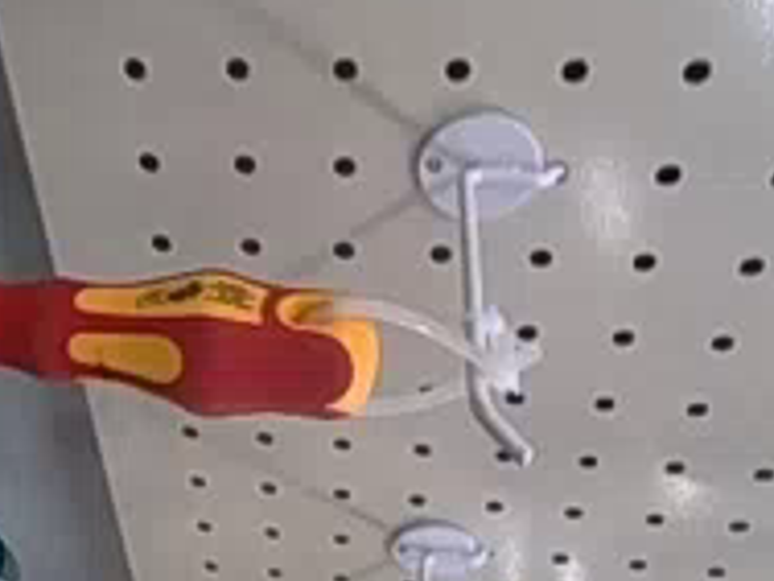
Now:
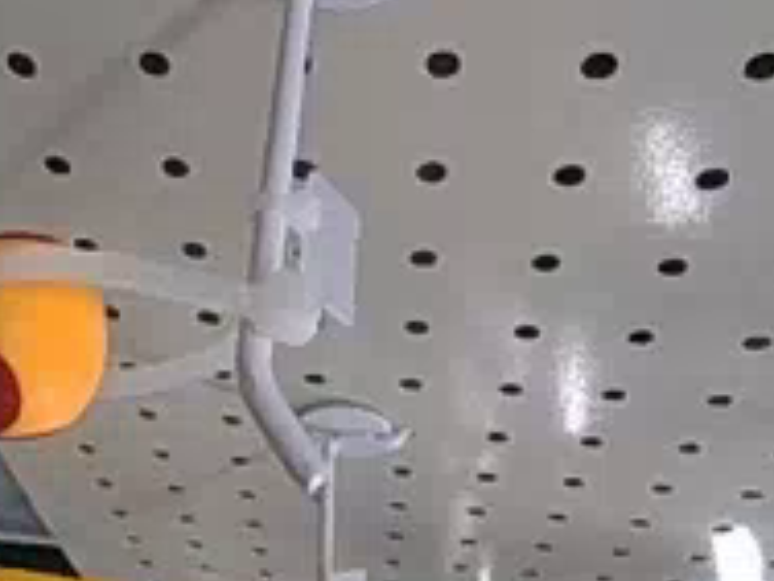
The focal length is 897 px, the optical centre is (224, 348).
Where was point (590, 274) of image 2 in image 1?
[637, 413]
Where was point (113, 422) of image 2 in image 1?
[240, 541]
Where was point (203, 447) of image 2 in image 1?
[312, 565]
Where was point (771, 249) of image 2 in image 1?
[769, 398]
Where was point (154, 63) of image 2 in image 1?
[344, 250]
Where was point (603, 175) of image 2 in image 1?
[646, 339]
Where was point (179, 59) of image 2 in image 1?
[363, 248]
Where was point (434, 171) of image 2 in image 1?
[529, 331]
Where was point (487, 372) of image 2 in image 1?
[556, 497]
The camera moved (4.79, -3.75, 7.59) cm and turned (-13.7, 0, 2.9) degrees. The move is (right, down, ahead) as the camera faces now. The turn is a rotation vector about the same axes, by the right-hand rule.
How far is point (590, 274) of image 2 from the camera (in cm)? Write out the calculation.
Same point in image 1: (637, 413)
Lens distortion: small
With the camera's turn undone = (637, 413) rotated by (13.7, 0, -2.9) degrees = (640, 176)
Parallax in y = 176 − 274 = -98 px
Pixels from centre = 176 − 348 = -172 px
Depth = (focal length × move down − pixels from centre × move ahead) / parallax = (897 × (-3.75) − (-172) × 7.59) / (-98) = (-3363.75 − (-1305.48)) / (-98) = -2058.27 / (-98) = 21.0 cm
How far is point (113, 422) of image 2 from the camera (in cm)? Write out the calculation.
Same point in image 1: (240, 541)
Lens distortion: small
With the camera's turn undone = (240, 541) rotated by (13.7, 0, -2.9) degrees = (244, 323)
Parallax in x = 244 − 113 = 131 px
Pixels from centre = 244 − 224 = 20 px
Depth = (focal length × move right − pixels from centre × move ahead) / parallax = (897 × 4.79 − 20 × 7.59) / 131 = (4296.63 − 151.8) / 131 = 4144.83 / 131 = 31.6 cm
